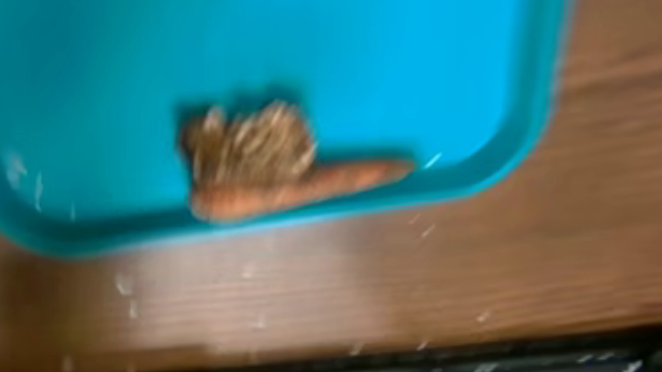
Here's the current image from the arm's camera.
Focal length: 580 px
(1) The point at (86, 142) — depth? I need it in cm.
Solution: 29.0 centimeters
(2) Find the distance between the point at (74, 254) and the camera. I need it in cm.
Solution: 30.0 centimeters
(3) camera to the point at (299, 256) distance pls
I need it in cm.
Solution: 35.3 centimeters
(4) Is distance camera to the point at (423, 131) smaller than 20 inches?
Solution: Yep
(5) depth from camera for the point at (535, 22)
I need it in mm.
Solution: 310 millimeters
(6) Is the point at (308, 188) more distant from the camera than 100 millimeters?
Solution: Yep
